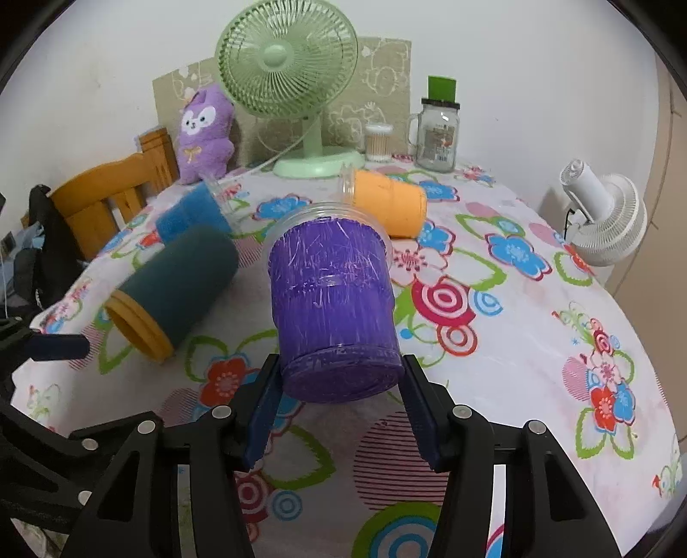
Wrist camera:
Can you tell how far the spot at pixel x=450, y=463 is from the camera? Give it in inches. I'd estimate 2.4 in.
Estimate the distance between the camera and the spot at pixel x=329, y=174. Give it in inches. Close to 16.1 in.
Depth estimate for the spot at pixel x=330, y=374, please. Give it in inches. It's roughly 3.7 in from the lens.
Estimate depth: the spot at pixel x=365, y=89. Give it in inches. It's about 17.1 in away.
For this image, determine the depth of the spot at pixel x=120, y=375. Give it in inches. Roughly 5.7 in.
